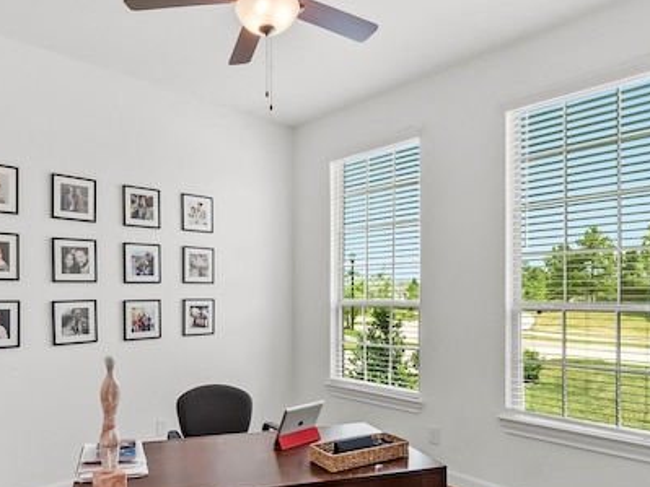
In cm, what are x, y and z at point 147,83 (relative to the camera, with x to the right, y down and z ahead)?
(-136, -120, 374)

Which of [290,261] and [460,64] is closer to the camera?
[460,64]

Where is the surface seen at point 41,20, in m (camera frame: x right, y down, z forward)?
(-1.67, -1.31, 2.85)

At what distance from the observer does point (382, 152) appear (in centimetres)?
423

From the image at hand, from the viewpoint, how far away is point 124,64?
3443 millimetres

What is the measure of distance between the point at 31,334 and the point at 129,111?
174 centimetres

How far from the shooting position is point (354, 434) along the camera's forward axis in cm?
237

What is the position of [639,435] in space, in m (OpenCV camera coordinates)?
(1.68, 1.05, 2.85)

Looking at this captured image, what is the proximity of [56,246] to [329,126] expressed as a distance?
255 cm

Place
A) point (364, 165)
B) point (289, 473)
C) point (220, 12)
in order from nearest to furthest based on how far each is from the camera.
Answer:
point (289, 473) < point (220, 12) < point (364, 165)

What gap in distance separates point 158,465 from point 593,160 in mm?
2886

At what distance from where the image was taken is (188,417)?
2717mm

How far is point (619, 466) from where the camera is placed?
286cm

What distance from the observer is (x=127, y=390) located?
3.42 meters

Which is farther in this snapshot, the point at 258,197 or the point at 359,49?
the point at 258,197

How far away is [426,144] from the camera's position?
387 centimetres

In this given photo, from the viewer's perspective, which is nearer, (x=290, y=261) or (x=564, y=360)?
(x=564, y=360)

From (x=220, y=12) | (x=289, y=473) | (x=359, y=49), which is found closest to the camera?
(x=289, y=473)

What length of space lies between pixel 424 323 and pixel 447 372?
384 millimetres

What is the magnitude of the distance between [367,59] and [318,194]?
139cm

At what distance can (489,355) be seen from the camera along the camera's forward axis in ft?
11.2

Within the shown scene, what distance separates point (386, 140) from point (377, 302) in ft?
4.25

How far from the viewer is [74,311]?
3.18 metres
